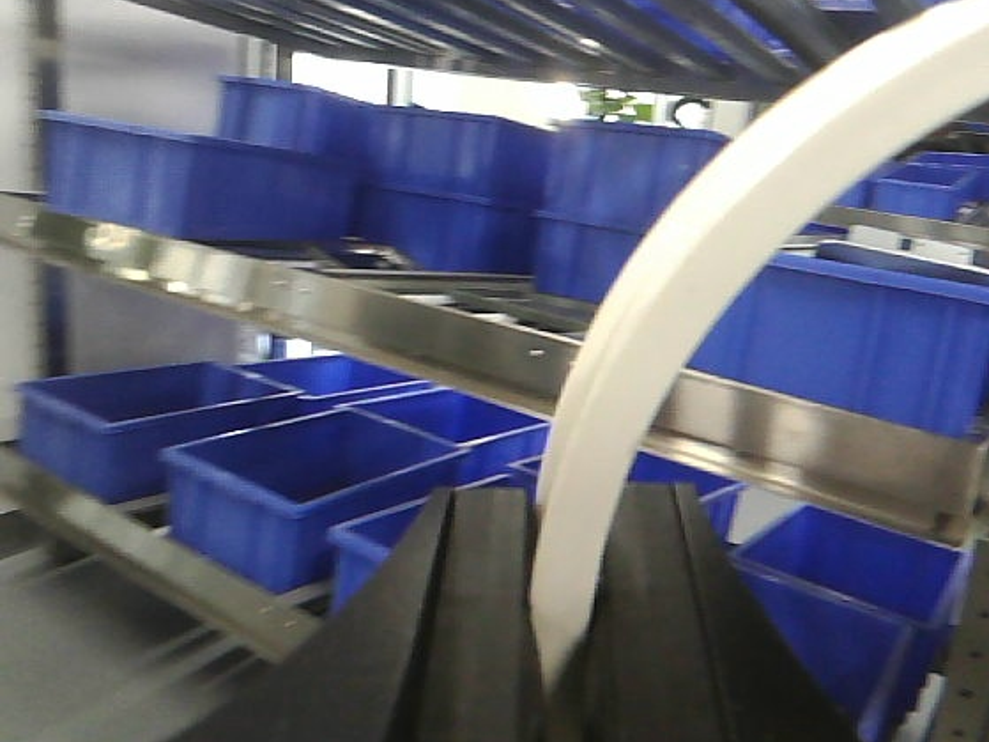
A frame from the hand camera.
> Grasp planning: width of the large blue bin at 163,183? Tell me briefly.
Probably around 0.17 m.
